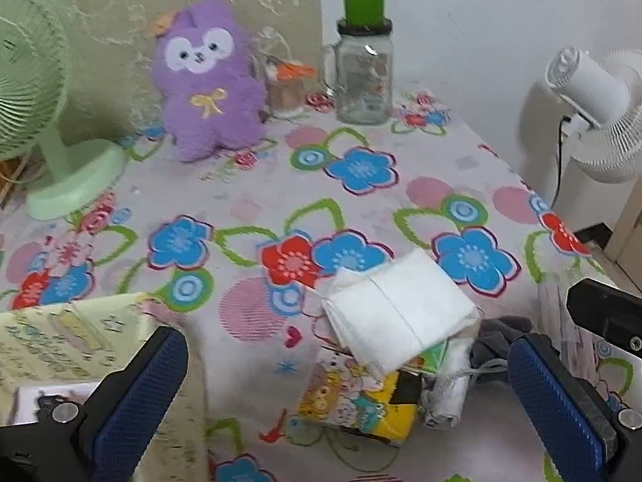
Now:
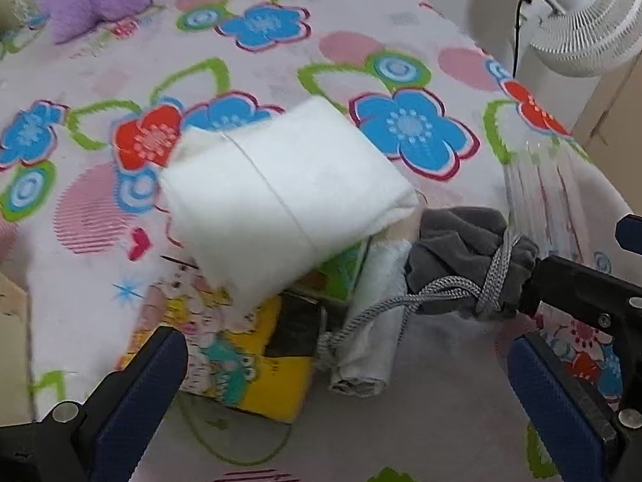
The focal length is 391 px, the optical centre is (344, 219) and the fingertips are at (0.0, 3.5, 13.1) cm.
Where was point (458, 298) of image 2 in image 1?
[502, 372]
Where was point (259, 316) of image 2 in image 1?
[385, 382]
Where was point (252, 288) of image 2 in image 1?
[387, 366]
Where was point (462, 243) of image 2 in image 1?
[505, 340]
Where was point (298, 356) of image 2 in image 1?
[409, 403]
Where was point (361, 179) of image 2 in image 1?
[447, 303]
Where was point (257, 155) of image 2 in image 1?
[386, 288]
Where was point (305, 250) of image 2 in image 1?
[416, 344]
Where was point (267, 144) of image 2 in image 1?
[390, 281]
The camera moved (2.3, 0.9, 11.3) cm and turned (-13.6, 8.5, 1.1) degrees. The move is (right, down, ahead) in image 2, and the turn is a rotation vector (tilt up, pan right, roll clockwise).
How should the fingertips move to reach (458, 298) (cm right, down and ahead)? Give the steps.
In image 1: (502, 372)
Lens distortion: too large to triangulate
Depth ≈ 15.1 cm
Right of the camera ≈ 4.6 cm
Down from the camera ≈ 3.2 cm
From the fingertips = (right, down, depth) - fingertips = (4.6, 3.2, 15.1) - (0.0, 3.5, 13.1) = (4.6, -0.3, 2.0) cm
If I closed now, would that point be between the fingertips? no
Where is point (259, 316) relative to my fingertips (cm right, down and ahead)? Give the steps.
In image 1: (385, 382)
Lens distortion: too large to triangulate
Depth ≈ 14.4 cm
Right of the camera ≈ -3.3 cm
Down from the camera ≈ 3.7 cm
From the fingertips = (right, down, depth) - fingertips = (-3.3, 3.7, 14.4) - (0.0, 3.5, 13.1) = (-3.3, 0.2, 1.3) cm
If I closed now, would that point be between the fingertips? maybe
